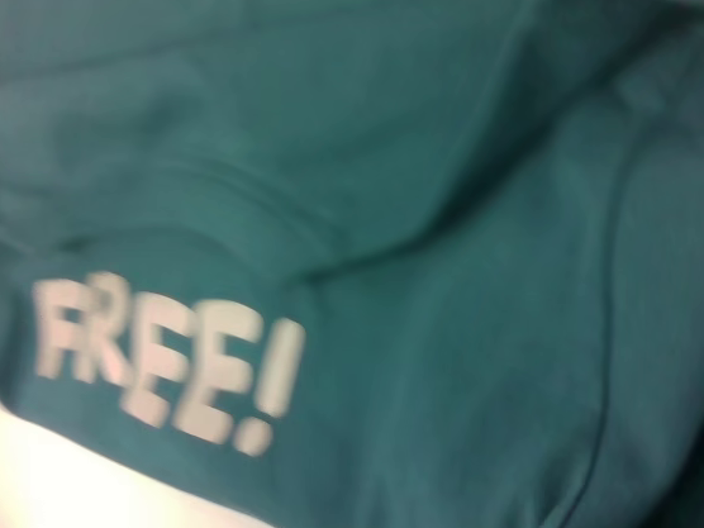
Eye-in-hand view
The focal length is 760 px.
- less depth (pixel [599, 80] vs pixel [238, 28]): pixel [599, 80]
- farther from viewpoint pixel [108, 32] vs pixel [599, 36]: pixel [108, 32]
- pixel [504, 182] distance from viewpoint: 25 cm
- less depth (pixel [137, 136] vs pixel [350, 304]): pixel [350, 304]
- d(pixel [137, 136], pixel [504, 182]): 19 cm
